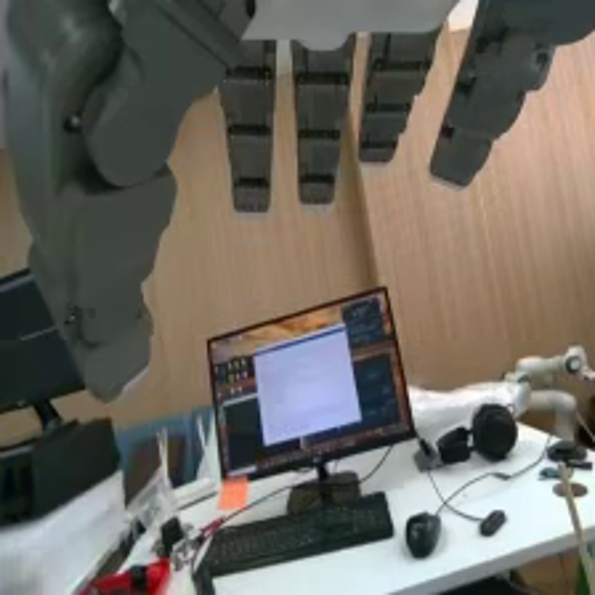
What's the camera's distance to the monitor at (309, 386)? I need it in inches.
39.3 in.
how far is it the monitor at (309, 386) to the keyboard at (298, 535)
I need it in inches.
11.4 in
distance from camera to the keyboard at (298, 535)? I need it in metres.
Roughly 0.806 m from the viewpoint.
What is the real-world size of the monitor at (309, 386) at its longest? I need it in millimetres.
Around 520 mm, longest side.
